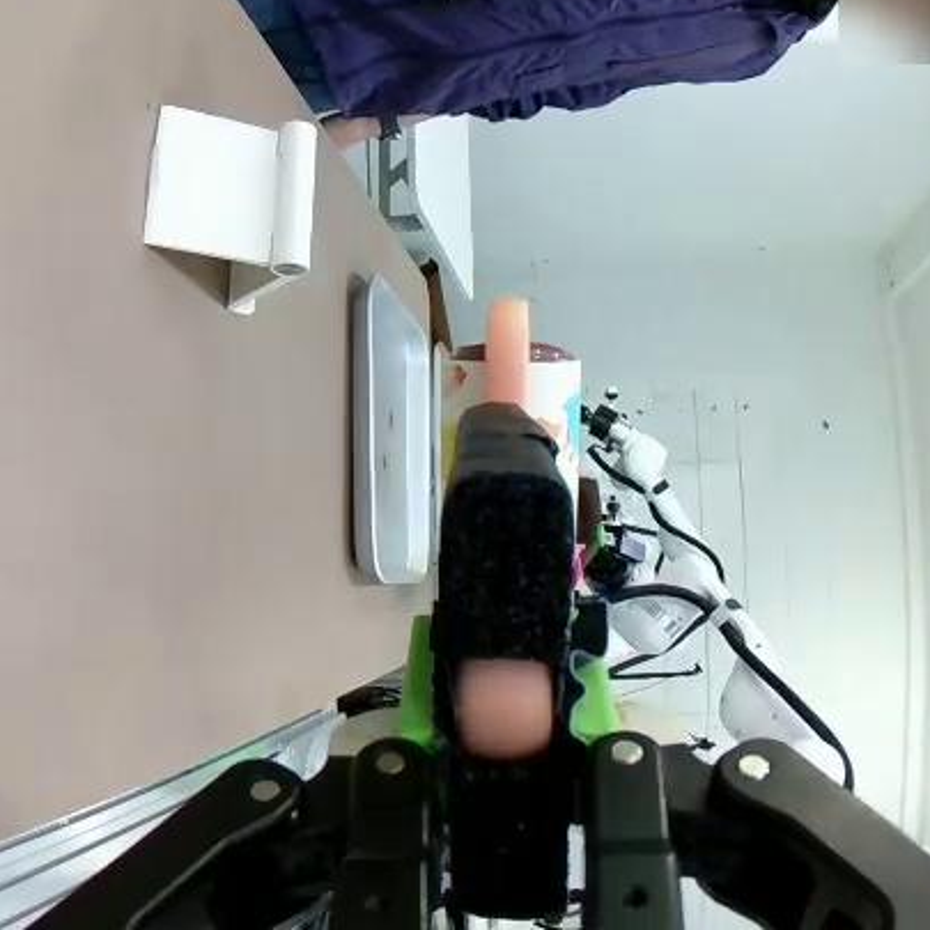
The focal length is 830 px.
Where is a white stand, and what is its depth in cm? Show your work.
Location: (233, 184)
Endpoints: (149, 204), (311, 220)
Size in the image = √((311 - 149)² + (220 - 204)²) = 163 px
Actual size ≈ 10.7 cm
Depth = focal length · actual size / size in the image = 830 · 10.7 / 163 = 54.5 cm
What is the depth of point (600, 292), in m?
3.91
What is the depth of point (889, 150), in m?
2.99
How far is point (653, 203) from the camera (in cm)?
350.0
